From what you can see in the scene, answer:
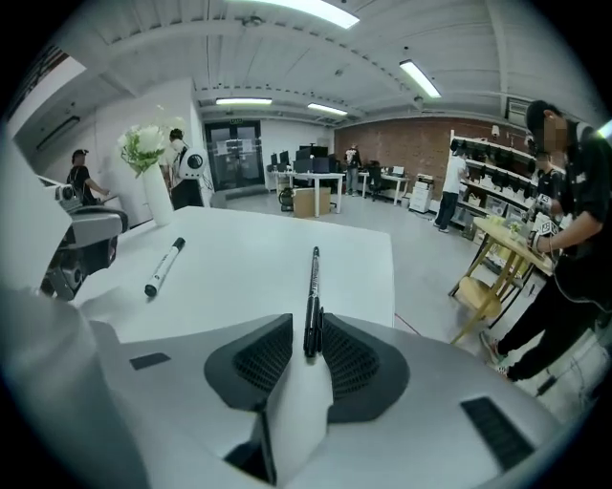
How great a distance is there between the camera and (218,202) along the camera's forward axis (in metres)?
2.952

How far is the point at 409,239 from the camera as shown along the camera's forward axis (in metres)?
1.839

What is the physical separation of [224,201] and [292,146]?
10.464ft

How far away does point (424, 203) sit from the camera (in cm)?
277.9

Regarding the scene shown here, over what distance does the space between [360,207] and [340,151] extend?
120.51 inches

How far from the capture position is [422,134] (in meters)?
2.486

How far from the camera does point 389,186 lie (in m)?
3.580

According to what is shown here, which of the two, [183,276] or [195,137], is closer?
[183,276]

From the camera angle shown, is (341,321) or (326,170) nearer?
(341,321)

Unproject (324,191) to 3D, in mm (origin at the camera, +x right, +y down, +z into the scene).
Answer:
(303, -931, 2452)

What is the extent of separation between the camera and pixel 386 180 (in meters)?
3.559

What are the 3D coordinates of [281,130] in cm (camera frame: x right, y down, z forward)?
(-87.2, -386.1, 412.0)

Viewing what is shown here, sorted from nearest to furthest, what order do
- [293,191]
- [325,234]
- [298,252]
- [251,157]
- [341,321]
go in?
1. [341,321]
2. [298,252]
3. [325,234]
4. [293,191]
5. [251,157]

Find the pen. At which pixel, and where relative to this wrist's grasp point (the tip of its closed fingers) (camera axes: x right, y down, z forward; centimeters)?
(313, 278), offset (1.3, -1.8, 3.7)

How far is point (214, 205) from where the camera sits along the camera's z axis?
290.6cm

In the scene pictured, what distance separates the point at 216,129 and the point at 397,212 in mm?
5453

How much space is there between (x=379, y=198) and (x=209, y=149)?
5281 millimetres

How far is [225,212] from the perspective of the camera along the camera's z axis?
395 millimetres
